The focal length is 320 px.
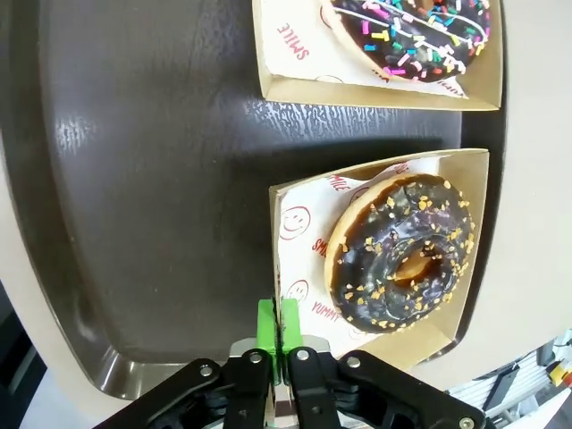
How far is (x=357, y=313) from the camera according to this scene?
15.4cm

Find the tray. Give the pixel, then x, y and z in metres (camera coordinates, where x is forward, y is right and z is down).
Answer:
(135, 178), at (0.165, -0.083, -0.022)

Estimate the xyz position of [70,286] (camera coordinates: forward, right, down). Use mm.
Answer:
(172, -138, 44)

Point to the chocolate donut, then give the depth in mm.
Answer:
(402, 255), 147 mm

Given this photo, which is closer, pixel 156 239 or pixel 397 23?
pixel 397 23

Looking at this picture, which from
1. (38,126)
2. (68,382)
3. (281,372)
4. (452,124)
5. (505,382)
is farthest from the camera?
(505,382)

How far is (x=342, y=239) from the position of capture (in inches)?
5.73

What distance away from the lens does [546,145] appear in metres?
0.197

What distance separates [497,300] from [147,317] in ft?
0.954

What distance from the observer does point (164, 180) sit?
168mm

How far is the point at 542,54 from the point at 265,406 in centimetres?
28.7

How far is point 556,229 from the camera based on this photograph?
0.230m

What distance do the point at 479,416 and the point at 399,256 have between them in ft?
0.296

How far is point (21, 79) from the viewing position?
124mm

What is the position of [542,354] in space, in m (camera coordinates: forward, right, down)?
(0.528, 0.592, 0.314)

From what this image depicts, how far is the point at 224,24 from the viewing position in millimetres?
143

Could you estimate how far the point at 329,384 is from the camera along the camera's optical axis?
84mm

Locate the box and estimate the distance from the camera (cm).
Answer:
(438, 332), 20.4 cm

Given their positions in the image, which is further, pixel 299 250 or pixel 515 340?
pixel 515 340

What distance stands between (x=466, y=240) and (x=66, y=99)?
23.5 cm
